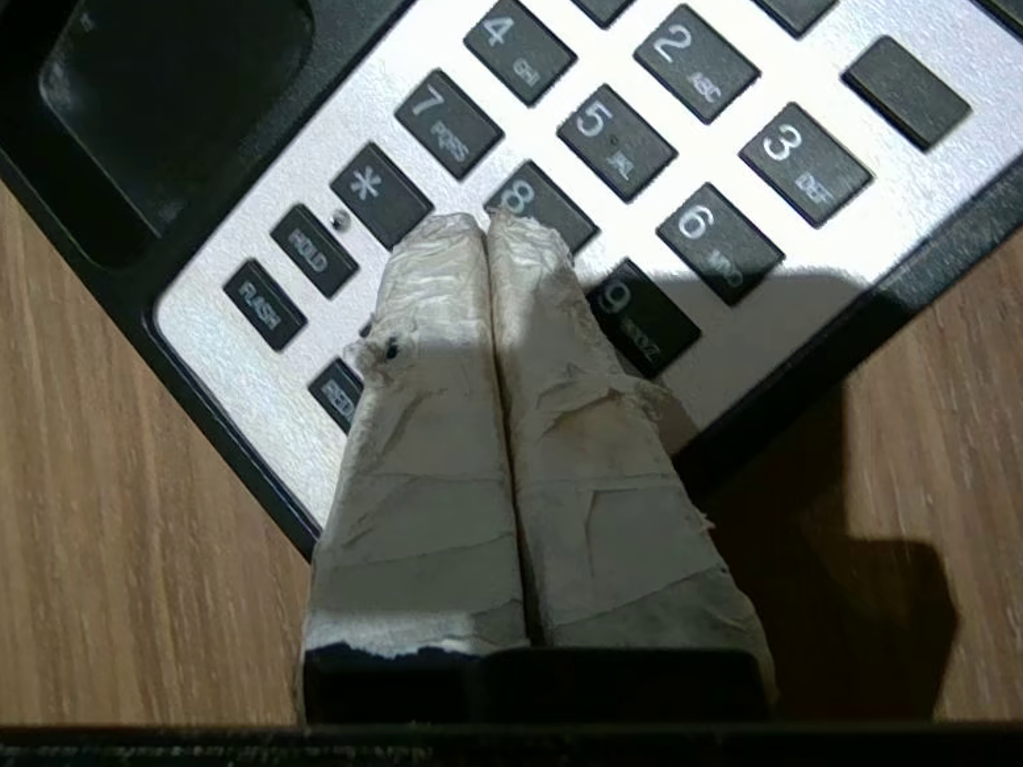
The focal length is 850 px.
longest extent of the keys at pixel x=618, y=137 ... 0.6 inches
